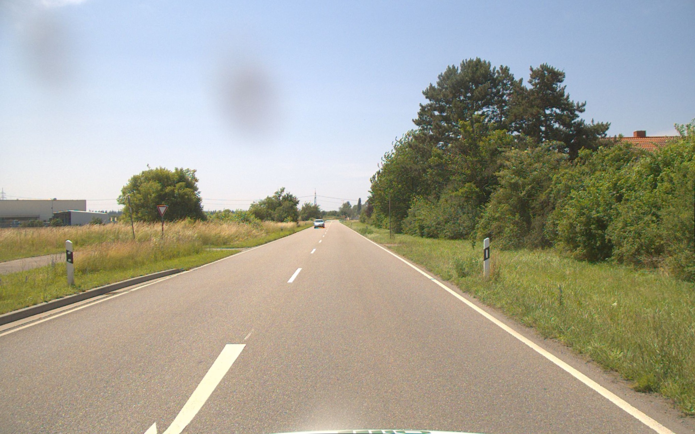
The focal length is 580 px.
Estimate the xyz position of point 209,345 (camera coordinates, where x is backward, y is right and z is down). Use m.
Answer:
(-7.01, -1.73, 1.51)

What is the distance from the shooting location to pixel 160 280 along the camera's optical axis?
51.3 ft

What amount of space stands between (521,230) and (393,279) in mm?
13777

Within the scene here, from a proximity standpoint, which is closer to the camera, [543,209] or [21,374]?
[21,374]

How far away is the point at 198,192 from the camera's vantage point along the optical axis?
163 feet

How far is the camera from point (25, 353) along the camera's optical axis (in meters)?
7.04

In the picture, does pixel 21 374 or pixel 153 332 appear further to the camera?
pixel 153 332

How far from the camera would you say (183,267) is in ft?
62.8

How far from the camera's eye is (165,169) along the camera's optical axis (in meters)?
49.2

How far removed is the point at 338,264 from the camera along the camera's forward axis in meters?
19.1

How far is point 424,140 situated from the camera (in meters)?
54.0

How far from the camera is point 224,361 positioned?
621 cm

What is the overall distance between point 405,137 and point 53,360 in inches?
2336

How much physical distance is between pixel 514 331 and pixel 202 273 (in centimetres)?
1130

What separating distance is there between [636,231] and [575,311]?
8610mm

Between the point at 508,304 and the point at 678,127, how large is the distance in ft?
42.8

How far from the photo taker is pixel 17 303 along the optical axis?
10.5m

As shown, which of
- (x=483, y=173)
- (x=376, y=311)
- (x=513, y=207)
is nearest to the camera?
(x=376, y=311)

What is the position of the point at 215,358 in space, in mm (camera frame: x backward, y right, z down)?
(-6369, -1497, 1511)

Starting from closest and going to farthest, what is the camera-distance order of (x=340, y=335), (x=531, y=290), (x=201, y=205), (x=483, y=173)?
(x=340, y=335)
(x=531, y=290)
(x=483, y=173)
(x=201, y=205)

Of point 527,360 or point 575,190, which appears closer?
point 527,360

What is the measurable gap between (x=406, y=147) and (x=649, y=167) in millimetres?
45923

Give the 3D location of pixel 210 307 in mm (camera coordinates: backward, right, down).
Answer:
(-10244, -2504, 1565)
